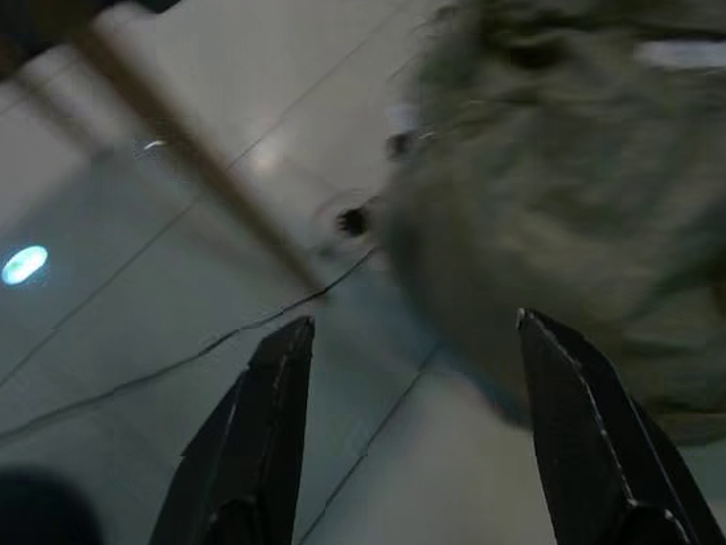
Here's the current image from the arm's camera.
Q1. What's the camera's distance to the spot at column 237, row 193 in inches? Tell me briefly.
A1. Roughly 26.1 in from the viewpoint.

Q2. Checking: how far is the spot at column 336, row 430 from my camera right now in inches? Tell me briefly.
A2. 33.4 in or so.

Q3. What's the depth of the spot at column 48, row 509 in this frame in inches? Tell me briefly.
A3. About 32.1 in.

